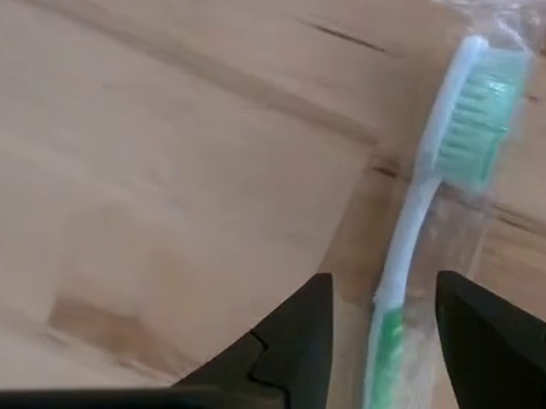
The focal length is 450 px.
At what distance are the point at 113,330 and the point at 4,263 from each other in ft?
0.113

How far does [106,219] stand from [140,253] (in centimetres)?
1.2

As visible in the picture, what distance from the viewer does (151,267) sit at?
0.418ft

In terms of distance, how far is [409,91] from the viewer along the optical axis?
0.102m

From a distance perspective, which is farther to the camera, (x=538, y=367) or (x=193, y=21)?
(x=193, y=21)

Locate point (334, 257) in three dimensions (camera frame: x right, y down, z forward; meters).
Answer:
(0.016, 0.014, 0.115)

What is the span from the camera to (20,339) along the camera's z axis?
0.467 ft

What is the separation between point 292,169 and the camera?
0.113 m

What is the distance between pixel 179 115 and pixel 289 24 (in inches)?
1.36

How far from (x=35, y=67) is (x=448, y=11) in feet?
0.327

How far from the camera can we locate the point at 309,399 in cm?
7.1

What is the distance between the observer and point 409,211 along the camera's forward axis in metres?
0.106

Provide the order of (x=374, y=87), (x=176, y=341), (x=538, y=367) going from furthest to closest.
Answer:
(x=176, y=341)
(x=374, y=87)
(x=538, y=367)

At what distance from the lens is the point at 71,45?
0.386ft

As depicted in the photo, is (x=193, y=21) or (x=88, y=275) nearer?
(x=193, y=21)

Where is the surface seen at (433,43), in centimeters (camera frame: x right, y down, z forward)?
(3.6, -3.7, 9.8)

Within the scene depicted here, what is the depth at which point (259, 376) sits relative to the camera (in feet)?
0.197

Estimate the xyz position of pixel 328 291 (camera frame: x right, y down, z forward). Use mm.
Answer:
(12, 18, 93)

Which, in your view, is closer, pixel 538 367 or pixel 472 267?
pixel 538 367

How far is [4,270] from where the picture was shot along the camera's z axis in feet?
0.451

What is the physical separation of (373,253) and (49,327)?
3.72 inches

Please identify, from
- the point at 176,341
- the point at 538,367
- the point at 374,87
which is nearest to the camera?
the point at 538,367

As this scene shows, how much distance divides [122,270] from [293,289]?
47 mm
